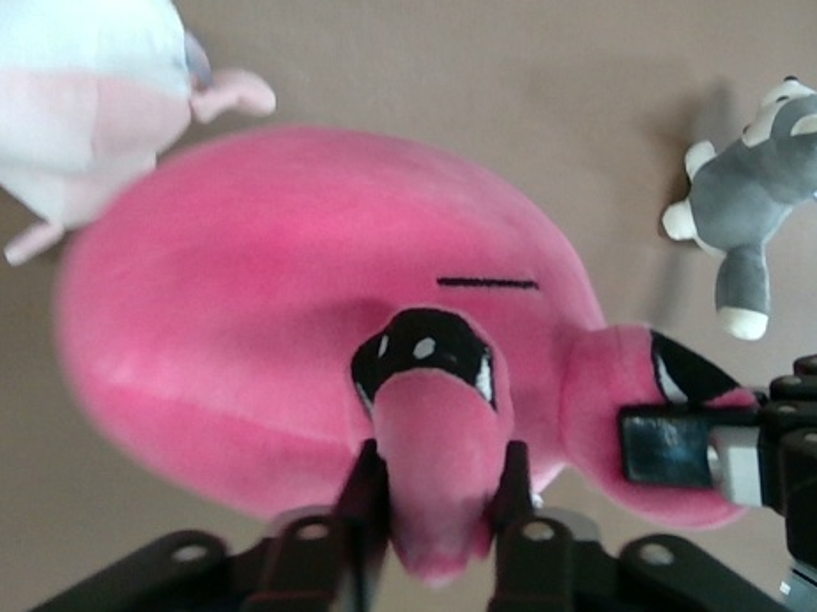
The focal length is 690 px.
I can touch the pink toy seen at (297,294) with my fingertips by moving 4 centimetres to the left, 5 centimetres up and 3 centimetres forward.
